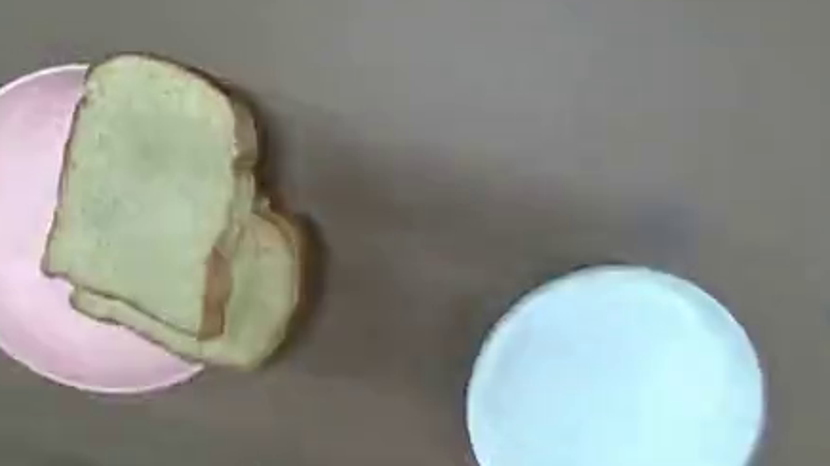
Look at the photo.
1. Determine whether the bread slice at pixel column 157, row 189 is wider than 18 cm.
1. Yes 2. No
2
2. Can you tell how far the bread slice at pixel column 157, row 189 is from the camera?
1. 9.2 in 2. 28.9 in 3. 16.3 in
3
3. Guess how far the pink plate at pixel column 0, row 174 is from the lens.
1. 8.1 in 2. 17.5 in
2
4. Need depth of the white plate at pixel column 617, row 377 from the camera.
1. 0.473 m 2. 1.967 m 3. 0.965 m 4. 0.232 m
1
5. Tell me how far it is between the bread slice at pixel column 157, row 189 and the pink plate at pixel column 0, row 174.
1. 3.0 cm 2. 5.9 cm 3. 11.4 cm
3
